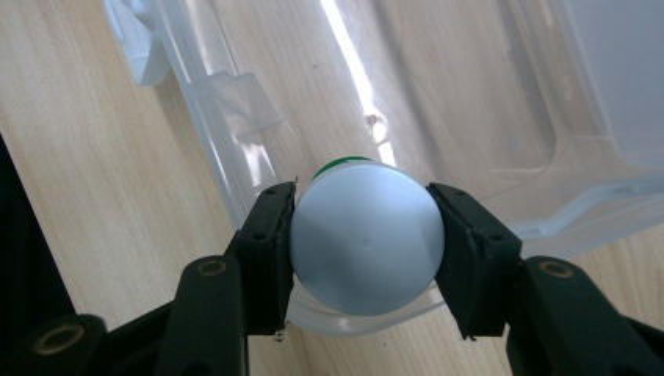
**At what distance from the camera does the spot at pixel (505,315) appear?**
0.073 metres

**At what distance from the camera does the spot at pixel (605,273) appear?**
0.220 metres

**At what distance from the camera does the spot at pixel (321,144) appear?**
0.214 metres

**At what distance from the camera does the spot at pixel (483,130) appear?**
0.216 metres

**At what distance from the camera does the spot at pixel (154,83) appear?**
0.159 metres

